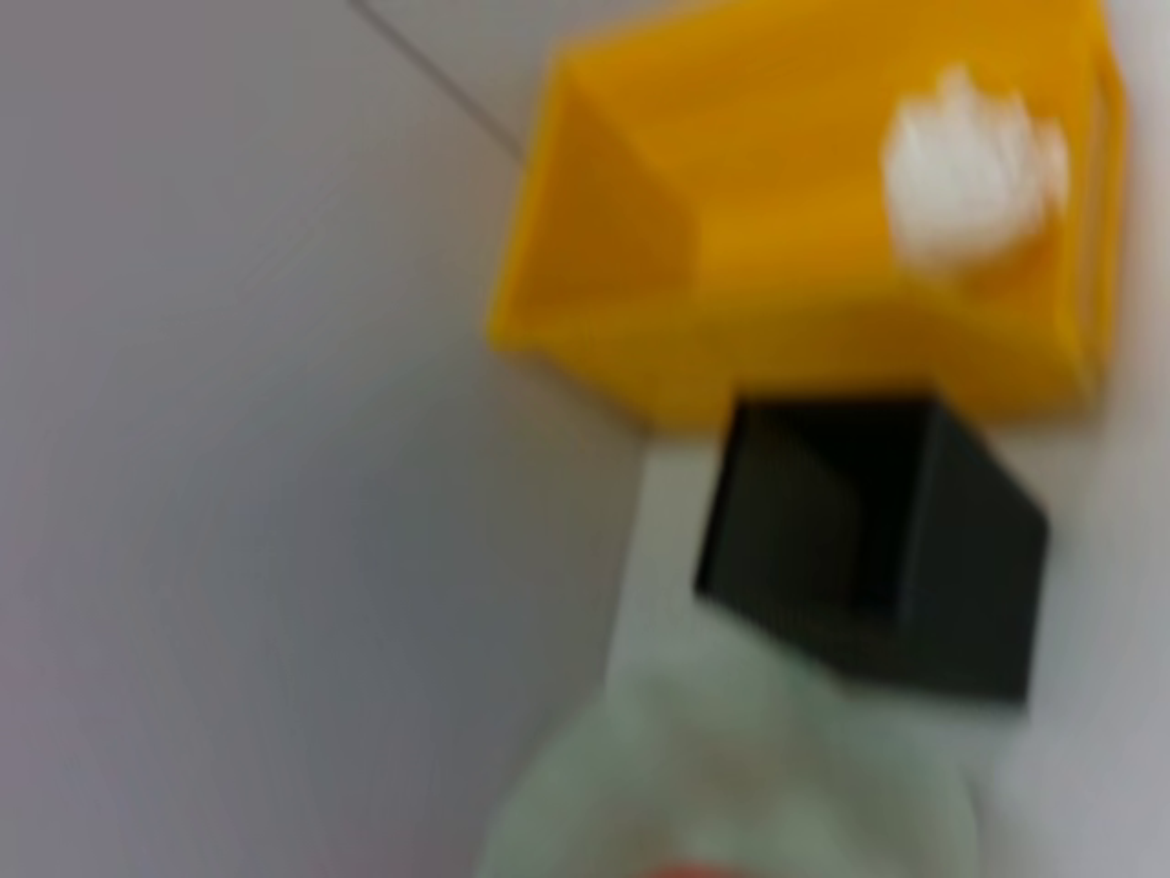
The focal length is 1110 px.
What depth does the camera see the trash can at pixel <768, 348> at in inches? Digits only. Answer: 16.2
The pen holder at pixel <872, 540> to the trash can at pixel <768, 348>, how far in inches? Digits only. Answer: 3.7
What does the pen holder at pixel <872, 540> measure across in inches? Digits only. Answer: 4.9
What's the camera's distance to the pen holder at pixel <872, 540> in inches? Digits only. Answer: 17.5
